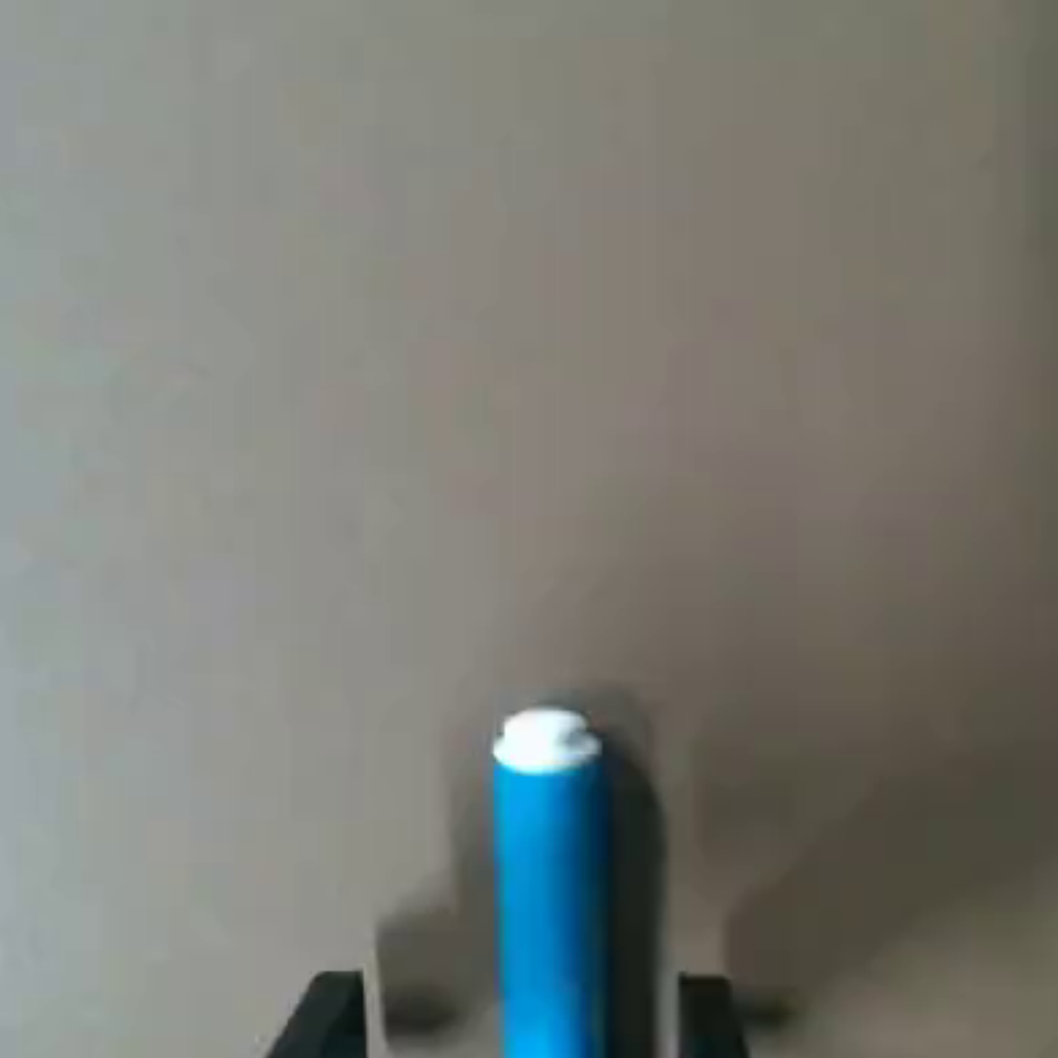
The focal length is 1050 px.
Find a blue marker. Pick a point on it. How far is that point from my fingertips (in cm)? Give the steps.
Where the fingertips would meet: pixel (526, 1018), depth ~ 15.6 cm
Blue marker: pixel (554, 801), depth ~ 14.3 cm
Forward = object depth - fingertip depth = 14.3 - 15.6 = -1.3 cm
Right of the fingertips ~ 0.5 cm
Down from the fingertips ~ -3.4 cm
Total distance = sqrt(forward**2 + right**2 + down**2) = sqrt((-1.3)**2 + 0.5**2 + (-3.4)**2) = 3.7 cm
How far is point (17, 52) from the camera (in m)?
0.139
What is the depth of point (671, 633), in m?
0.153
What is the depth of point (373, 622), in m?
0.151
